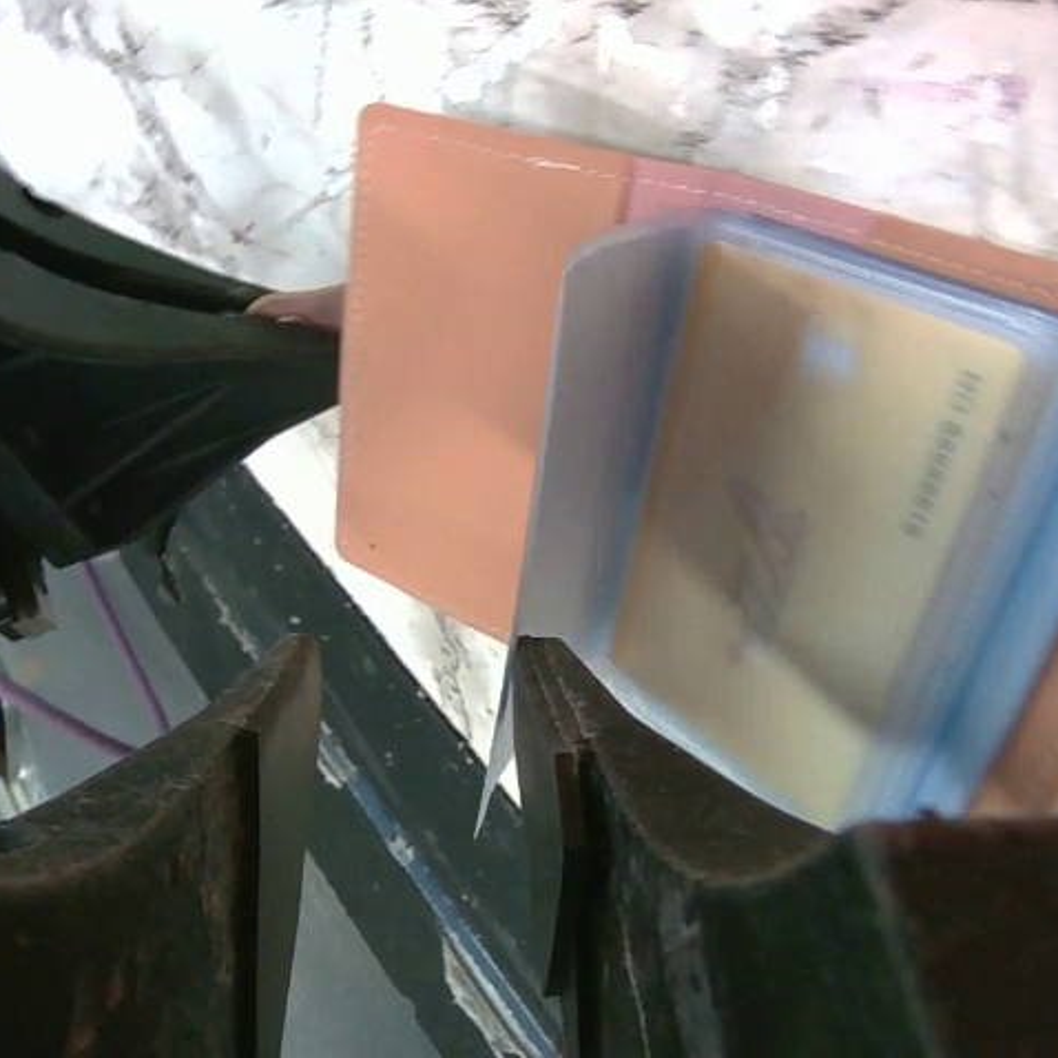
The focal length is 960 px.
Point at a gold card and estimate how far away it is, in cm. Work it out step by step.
Position in the image: (837, 399)
Opposite edges: (647, 484), (936, 590)
Apparent size = √((936 - 647)² + (590 - 484)²) = 308 px
True size ≈ 5.0 cm
Distance = focal length · true size / apparent size = 960 · 5.0 / 308 = 15.6 cm
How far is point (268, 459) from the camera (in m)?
0.316
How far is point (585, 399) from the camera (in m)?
0.154
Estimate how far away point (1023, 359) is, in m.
0.123
